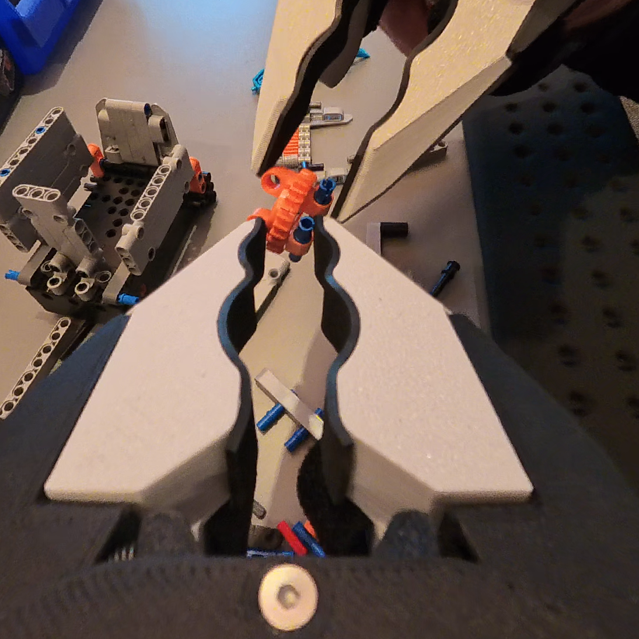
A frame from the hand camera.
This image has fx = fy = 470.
<question>Checking: how far is the point at [206, 244] from my camera right now?</question>
<answer>roughly 28.2 cm</answer>
<question>Is the point at [618, 194] nearer to the camera than the point at [587, 60], or the other way round?</question>
<answer>the point at [587, 60]</answer>
<question>Is the camera more than 19 cm away from the point at [210, 62]? Answer yes or no.</question>
<answer>yes</answer>
